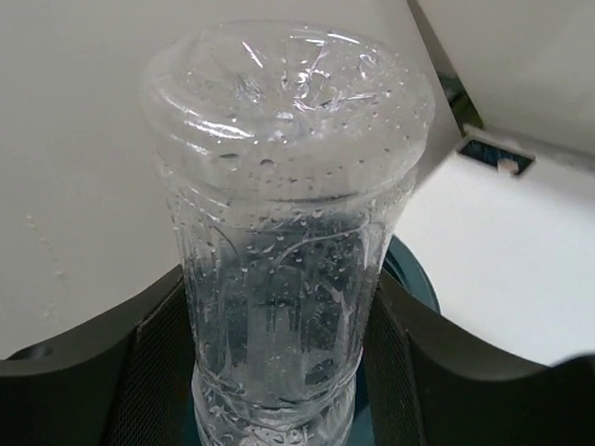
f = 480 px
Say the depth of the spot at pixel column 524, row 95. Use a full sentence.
The camera depth at the spot at pixel column 524, row 95 is 0.542m.
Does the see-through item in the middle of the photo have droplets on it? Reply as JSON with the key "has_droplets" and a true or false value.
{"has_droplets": true}
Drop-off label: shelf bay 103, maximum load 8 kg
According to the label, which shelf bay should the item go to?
Shelf bay 103
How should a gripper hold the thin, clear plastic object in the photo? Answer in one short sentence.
Grip it gently around its sides so the thin plastic isn't crushed.
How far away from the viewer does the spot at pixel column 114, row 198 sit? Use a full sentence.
By my estimate, the spot at pixel column 114, row 198 is 0.515m from the camera.
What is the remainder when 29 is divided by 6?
5
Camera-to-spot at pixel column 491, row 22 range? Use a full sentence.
The camera sees the spot at pixel column 491, row 22 at a depth of 0.487m.
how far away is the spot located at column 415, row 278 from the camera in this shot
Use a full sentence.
The camera sees the spot located at column 415, row 278 at a depth of 0.259m.
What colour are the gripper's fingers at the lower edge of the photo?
Black
